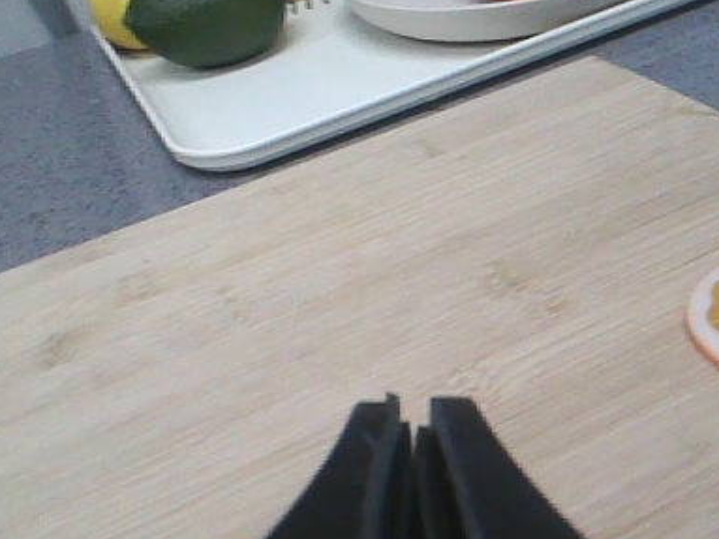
Operator: From where this photo was taken, how far away is pixel 23,0? No need to be exact. Say it as you would aloud.
Robot: Sixty-one centimetres.
Operator: Give me the range from the camera to pixel 423,277. No need to be exact. Say it as you would aloud.
Robot: Twenty-nine centimetres.
Operator: Can you tell how far pixel 359,83 is from the camera? No need to be exact. Say it as you would aloud.
Robot: Forty-six centimetres.
